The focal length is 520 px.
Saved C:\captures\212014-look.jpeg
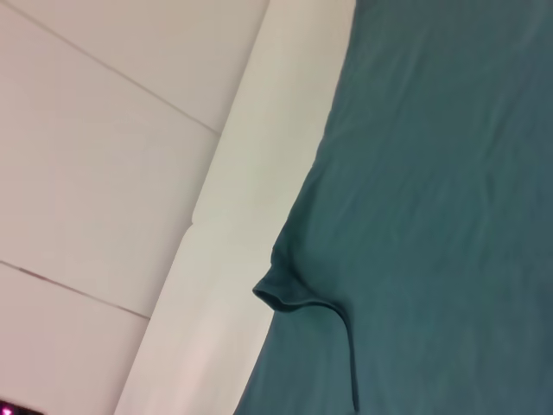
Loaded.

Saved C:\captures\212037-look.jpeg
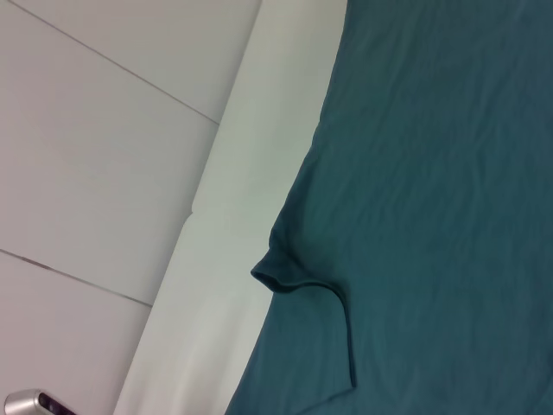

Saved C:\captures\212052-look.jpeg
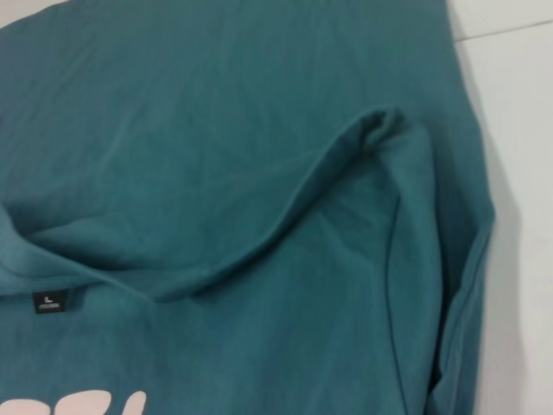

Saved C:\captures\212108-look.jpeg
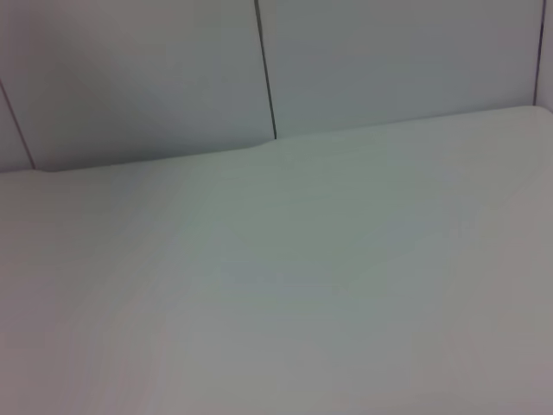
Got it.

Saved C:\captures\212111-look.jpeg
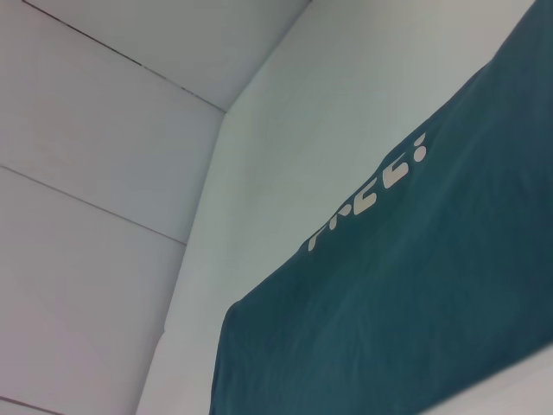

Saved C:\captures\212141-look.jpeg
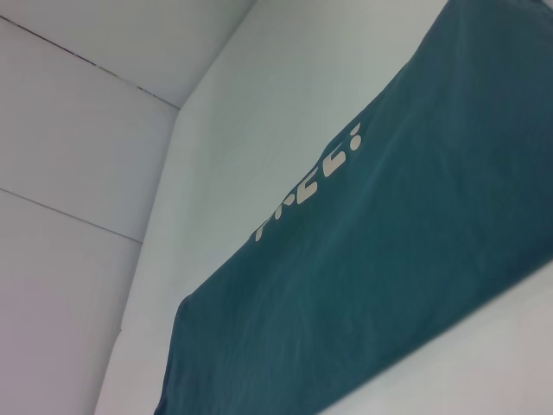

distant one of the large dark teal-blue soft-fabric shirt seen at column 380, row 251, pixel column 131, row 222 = Pixel column 131, row 222.
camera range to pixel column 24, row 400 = 88.2cm.
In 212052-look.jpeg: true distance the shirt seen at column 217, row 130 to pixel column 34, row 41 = 28.3cm.
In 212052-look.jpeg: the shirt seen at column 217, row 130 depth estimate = 34.7cm.
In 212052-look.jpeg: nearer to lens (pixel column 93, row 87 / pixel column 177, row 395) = Pixel column 177, row 395.
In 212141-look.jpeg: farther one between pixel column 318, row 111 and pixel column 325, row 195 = Pixel column 318, row 111.
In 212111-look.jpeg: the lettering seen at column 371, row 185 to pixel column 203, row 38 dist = 78.1cm.
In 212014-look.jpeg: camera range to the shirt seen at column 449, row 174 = 45.5cm.
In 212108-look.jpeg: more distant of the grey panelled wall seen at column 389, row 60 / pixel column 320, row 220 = The grey panelled wall seen at column 389, row 60.
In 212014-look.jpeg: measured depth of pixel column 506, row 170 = 40.5cm.
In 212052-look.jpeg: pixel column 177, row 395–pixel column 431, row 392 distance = 11.7cm.
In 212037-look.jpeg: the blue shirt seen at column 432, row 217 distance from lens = 43.6cm.
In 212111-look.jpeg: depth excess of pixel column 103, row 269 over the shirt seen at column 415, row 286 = 61.7cm.
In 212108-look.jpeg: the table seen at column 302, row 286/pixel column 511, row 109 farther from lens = Pixel column 511, row 109.
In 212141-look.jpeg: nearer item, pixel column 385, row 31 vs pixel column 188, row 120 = Pixel column 385, row 31.
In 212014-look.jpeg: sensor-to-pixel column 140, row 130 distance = 97.3cm.
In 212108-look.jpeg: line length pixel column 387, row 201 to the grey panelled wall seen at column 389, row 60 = 24.4cm.
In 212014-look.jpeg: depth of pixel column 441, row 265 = 41.6cm.
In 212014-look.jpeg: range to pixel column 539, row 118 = 40.1cm.
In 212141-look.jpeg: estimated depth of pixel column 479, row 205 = 32.2cm.
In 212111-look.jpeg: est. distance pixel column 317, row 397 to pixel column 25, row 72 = 96.4cm.
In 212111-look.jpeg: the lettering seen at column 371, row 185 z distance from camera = 52.1cm.
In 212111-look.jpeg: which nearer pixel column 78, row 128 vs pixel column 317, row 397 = Pixel column 317, row 397.
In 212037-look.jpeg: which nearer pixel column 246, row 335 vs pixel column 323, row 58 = Pixel column 246, row 335.
